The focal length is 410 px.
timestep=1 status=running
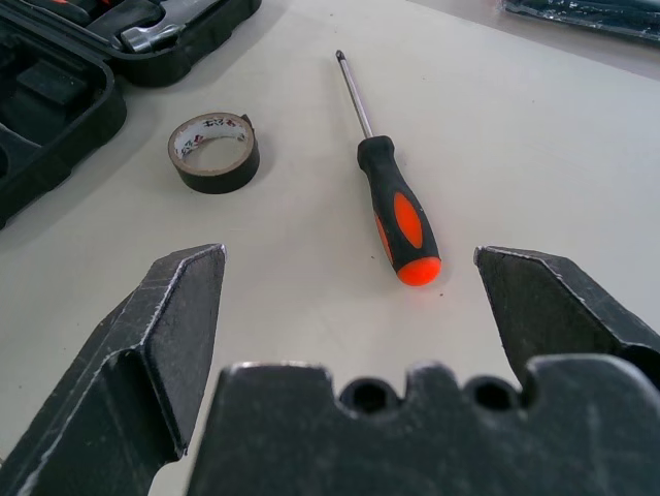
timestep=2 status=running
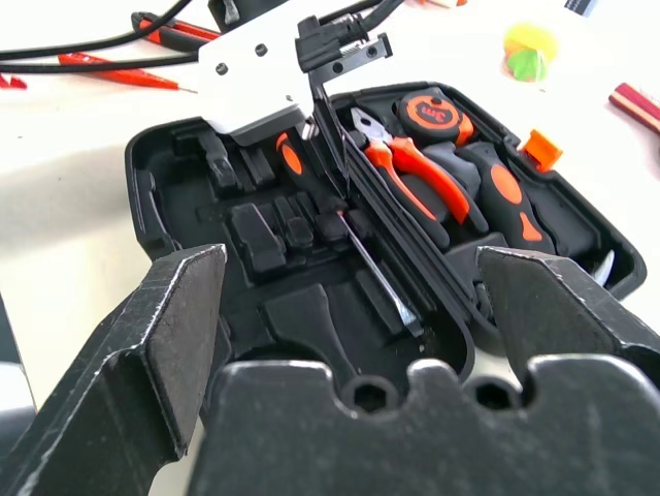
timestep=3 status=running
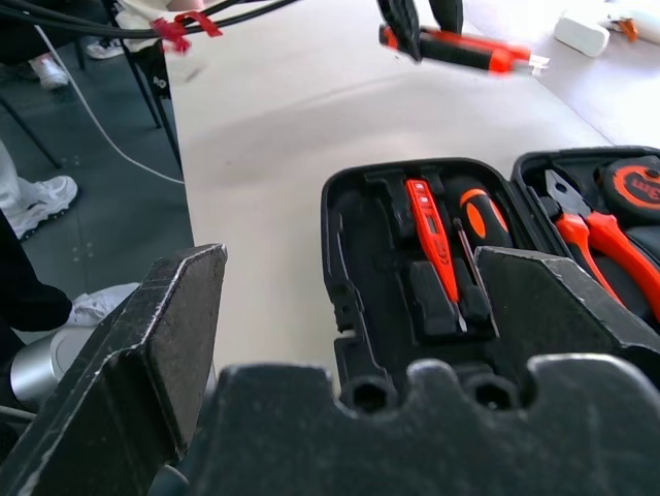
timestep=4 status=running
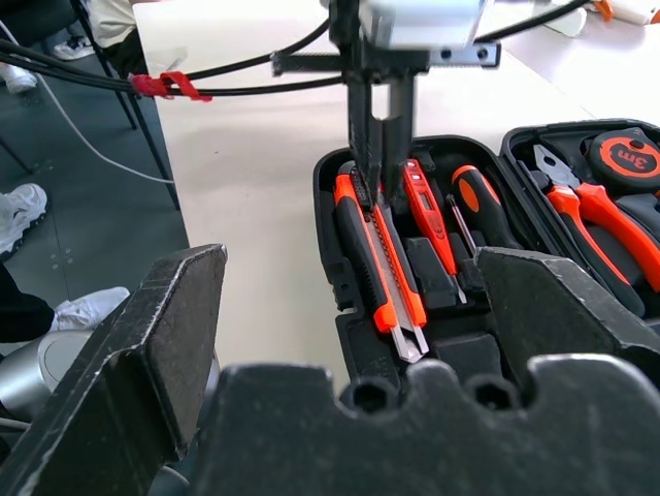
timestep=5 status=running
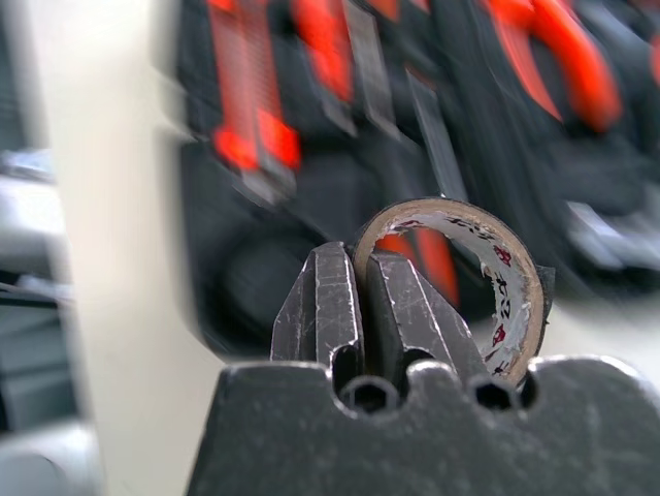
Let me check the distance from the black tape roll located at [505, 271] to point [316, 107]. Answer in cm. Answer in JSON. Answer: {"answer_cm": 12.3}
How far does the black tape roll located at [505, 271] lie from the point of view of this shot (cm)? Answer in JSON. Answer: {"answer_cm": 10.5}
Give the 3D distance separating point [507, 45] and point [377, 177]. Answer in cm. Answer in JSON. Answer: {"answer_cm": 9.4}
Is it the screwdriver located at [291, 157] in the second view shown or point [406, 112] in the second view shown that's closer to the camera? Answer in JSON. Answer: {"answer": "screwdriver located at [291, 157] in the second view shown"}
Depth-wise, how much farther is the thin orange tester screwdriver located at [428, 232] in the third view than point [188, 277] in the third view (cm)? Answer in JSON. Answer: {"answer_cm": 19.7}
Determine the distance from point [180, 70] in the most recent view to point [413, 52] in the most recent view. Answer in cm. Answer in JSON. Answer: {"answer_cm": 11.5}
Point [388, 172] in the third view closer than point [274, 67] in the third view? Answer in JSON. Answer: {"answer": true}
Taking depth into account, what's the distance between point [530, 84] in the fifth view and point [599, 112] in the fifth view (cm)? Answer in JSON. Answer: {"answer_cm": 3.2}
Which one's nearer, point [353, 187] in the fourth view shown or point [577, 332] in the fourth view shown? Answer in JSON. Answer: {"answer": "point [577, 332] in the fourth view shown"}
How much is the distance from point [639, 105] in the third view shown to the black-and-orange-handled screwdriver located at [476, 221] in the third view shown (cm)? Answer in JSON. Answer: {"answer_cm": 23.1}
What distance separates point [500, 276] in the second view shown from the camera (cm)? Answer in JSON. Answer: {"answer_cm": 9.2}
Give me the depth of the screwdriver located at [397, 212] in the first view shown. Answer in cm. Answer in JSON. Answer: {"answer_cm": 21.5}
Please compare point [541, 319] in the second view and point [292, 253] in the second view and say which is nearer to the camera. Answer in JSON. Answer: {"answer": "point [541, 319] in the second view"}
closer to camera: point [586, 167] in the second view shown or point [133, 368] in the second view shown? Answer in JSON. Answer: {"answer": "point [133, 368] in the second view shown"}
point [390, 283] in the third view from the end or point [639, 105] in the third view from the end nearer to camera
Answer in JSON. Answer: {"answer": "point [390, 283] in the third view from the end"}
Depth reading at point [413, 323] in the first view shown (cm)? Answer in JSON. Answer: {"answer_cm": 20.6}
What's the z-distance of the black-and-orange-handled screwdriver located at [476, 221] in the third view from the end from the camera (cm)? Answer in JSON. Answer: {"answer_cm": 27.7}
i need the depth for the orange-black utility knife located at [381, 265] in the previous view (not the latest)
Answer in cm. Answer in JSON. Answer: {"answer_cm": 24.9}
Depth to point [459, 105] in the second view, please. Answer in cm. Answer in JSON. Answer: {"answer_cm": 34.8}
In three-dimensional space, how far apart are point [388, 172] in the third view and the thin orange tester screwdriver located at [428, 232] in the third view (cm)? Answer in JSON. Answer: {"answer_cm": 5.9}
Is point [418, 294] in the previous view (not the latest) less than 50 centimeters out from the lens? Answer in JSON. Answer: {"answer": true}
